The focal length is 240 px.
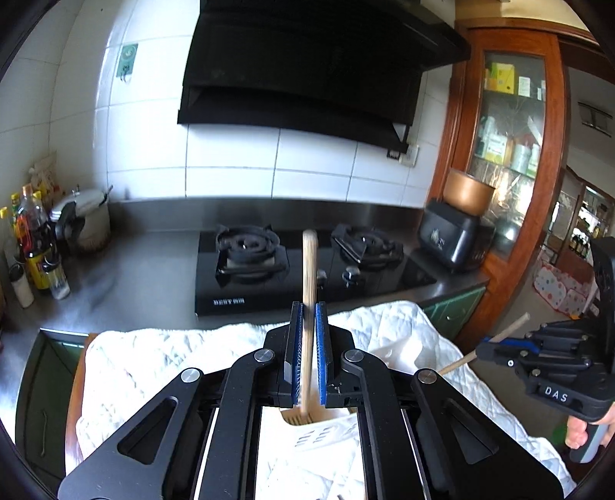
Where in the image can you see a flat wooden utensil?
[309, 269]

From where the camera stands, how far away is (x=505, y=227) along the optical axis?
827mm

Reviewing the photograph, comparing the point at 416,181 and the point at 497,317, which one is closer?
the point at 497,317

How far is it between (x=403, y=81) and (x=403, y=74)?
0.034 metres

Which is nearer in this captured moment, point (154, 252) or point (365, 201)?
point (154, 252)

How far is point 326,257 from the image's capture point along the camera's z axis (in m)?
0.774

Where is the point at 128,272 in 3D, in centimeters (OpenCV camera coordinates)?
(-50.2, 6.6, 51.0)

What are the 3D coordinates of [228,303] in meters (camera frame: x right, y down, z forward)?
(-0.186, 0.123, 0.505)

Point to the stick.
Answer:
(511, 327)

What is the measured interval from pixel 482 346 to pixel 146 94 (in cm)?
100.1

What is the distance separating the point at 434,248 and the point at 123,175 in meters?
1.226

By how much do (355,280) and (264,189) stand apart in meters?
0.479

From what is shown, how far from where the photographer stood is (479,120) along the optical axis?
83.7 cm

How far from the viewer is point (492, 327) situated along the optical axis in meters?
0.846

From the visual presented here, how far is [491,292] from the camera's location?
845 mm

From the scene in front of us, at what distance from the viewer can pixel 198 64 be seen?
48.8cm

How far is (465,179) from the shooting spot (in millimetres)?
732

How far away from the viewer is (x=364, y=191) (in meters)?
1.024

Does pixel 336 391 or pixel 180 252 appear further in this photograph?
pixel 180 252
